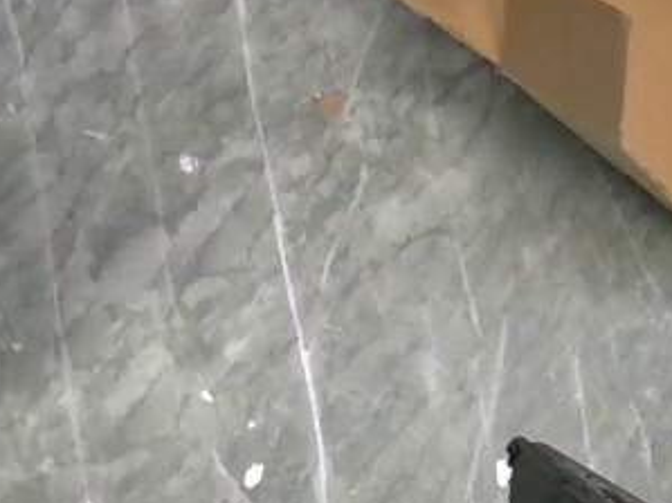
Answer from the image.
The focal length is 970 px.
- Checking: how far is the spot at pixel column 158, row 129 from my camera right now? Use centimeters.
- The depth is 28.4 cm.
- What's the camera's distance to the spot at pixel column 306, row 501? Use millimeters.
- Its depth is about 297 mm.
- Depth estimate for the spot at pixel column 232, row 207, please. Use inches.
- Close to 11.6 in.
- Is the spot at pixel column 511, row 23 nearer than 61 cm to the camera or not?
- Yes.
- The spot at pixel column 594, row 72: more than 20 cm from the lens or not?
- Yes.
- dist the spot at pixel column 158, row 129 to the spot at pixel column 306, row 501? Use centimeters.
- Estimated: 12.2 cm.
